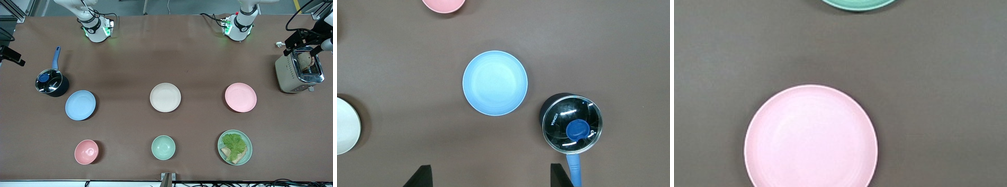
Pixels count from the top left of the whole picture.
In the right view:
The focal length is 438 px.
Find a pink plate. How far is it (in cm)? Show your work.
Position in the image: (810, 150)
Opposite edges: (744, 150), (877, 150)
Span in pixels = 877 − 744 = 133 px
True span ≈ 20.3 cm
Depth = focal length × true span ÷ span in pixels = 438 × 20.3 ÷ 133 = 66.9 cm
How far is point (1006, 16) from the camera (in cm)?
66.2
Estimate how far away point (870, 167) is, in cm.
66.6
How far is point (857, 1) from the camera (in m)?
0.650
